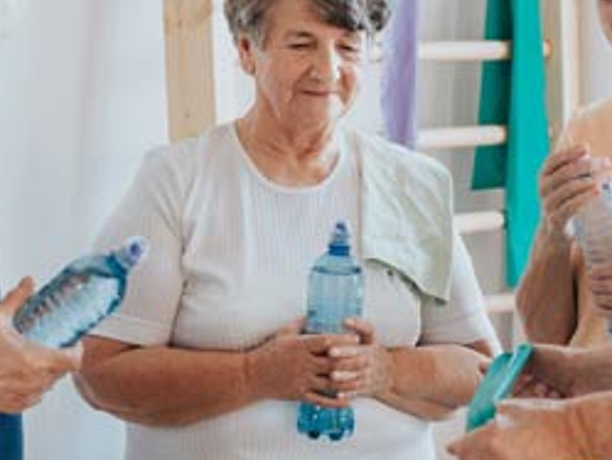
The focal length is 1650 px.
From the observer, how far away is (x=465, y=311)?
2193 mm

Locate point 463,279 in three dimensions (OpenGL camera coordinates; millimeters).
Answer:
(211, -66, -2207)

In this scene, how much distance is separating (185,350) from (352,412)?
0.22m

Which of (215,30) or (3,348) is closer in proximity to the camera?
(3,348)

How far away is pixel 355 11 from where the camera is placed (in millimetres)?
2086

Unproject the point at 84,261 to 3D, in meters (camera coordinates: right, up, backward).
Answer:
(-0.25, -0.04, -1.85)

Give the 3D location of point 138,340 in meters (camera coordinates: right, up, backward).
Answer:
(-0.20, -0.14, -2.04)

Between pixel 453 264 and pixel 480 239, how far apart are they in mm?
957

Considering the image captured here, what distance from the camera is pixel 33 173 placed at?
2.56 m

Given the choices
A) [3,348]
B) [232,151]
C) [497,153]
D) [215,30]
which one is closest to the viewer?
[3,348]

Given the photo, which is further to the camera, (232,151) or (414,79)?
(414,79)

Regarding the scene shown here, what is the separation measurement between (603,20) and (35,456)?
1105 mm

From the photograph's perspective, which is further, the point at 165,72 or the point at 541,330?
the point at 165,72

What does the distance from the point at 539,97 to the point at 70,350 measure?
4.56 feet

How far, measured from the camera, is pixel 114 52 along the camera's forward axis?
2.64 meters

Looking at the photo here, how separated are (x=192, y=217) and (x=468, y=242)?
1.14 m

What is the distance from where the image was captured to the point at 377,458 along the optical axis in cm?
209

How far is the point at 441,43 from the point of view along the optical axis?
9.78 feet

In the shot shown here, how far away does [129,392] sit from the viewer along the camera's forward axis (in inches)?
80.1

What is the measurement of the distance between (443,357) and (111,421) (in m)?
0.76

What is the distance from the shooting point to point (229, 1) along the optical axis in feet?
7.05

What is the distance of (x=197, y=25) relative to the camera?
254 cm

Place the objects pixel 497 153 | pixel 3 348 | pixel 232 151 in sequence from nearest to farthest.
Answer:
pixel 3 348 → pixel 232 151 → pixel 497 153
